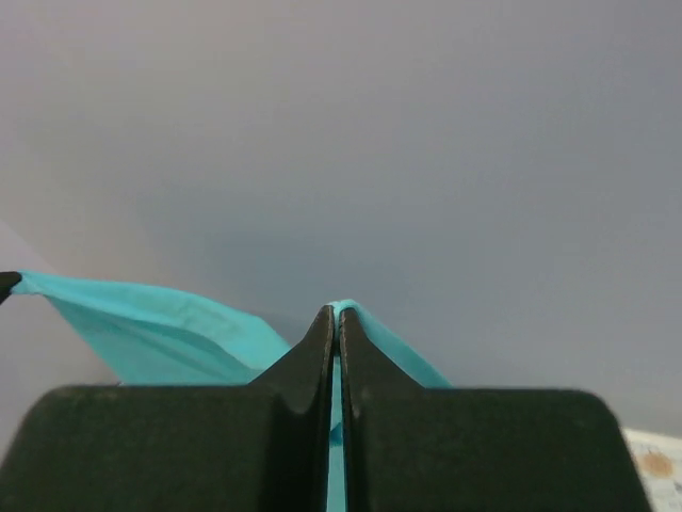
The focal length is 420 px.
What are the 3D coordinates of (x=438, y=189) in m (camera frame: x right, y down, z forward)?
(0.088, -0.064, 0.378)

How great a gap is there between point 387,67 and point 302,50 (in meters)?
0.07

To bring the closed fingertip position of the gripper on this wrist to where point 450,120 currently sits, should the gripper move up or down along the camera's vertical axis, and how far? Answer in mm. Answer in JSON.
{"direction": "up", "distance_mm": 129}

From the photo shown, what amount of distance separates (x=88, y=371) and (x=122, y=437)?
98.9 centimetres

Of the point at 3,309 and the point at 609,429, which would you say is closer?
the point at 609,429

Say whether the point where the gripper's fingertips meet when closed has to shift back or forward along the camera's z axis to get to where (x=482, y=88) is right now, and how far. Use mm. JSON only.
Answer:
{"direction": "forward", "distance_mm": 152}

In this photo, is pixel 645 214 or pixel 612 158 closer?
pixel 612 158

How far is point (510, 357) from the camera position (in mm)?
512

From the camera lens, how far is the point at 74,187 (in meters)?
0.59

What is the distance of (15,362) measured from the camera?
73.1 cm

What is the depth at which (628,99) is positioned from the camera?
0.893 ft

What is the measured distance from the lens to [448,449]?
0.101ft

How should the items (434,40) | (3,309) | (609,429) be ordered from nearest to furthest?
1. (609,429)
2. (434,40)
3. (3,309)

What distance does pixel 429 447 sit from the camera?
31 mm

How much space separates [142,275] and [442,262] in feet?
1.72

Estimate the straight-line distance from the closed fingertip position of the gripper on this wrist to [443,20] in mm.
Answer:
233

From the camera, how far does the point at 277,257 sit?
21.31 inches

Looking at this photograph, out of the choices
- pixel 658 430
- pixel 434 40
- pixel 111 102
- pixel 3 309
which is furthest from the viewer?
pixel 3 309

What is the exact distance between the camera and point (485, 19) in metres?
0.27

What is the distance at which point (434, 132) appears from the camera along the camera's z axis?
34.0cm

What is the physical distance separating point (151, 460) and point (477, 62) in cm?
32.0

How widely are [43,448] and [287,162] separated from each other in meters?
0.41

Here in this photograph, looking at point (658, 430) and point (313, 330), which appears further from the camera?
point (658, 430)

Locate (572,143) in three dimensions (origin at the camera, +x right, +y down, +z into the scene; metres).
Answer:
(0.170, -0.086, 0.306)

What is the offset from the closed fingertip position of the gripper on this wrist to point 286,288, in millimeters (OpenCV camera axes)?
(-76, 20, 436)

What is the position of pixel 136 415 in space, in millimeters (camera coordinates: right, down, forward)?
(-16, 12, 33)

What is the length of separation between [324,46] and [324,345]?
28.7cm
